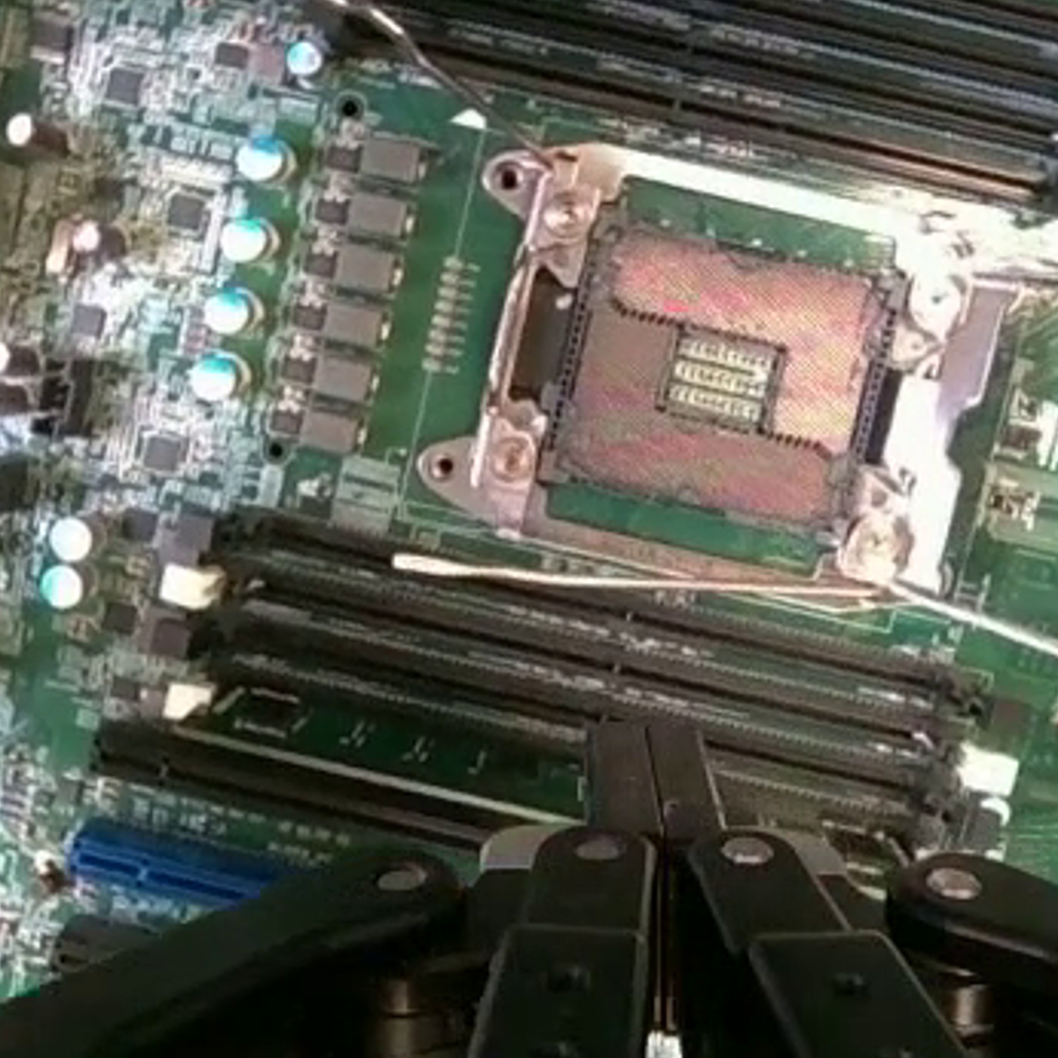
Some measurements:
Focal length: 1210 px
**Tell me how wide the empty processor socket is.**
About 5.8 centimeters.

**What's the range from the camera to the empty processor socket?**
That's 22.9 centimeters.

